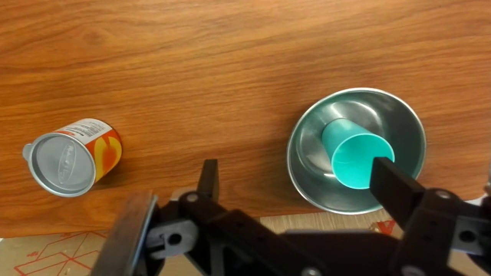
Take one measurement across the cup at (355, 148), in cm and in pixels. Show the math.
Physical size ≈ 4.6 cm
Endpoints: (333, 171), (371, 132)
Size in pixels = √((371 - 333)² + (171 - 132)²) = 54 px
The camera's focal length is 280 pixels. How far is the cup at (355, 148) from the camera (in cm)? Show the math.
Depth = focal length × physical size / size in pixels = 280 × 4.6 / 54 = 23.9 cm
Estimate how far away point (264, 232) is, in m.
0.088
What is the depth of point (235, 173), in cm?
32.5
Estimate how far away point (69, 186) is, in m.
0.280
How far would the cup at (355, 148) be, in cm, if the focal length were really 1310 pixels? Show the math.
Depth = focal length × physical size / size in pixels = 1310 × 4.6 / 54 = 111.6 cm
